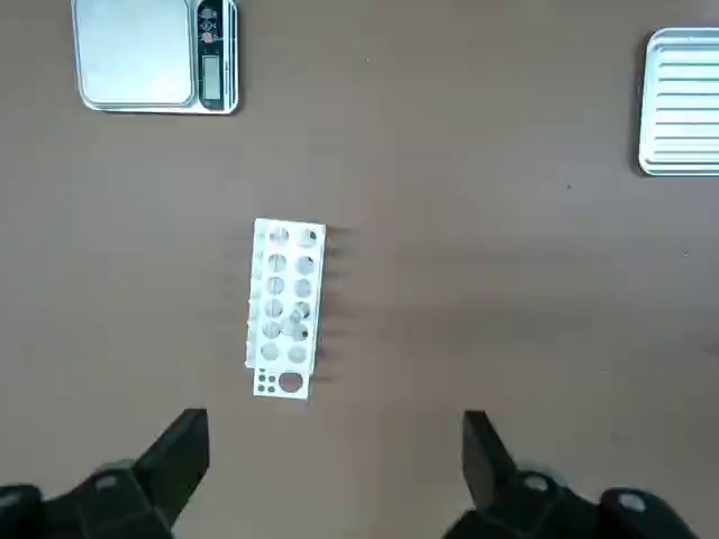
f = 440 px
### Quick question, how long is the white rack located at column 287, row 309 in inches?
8.8 inches

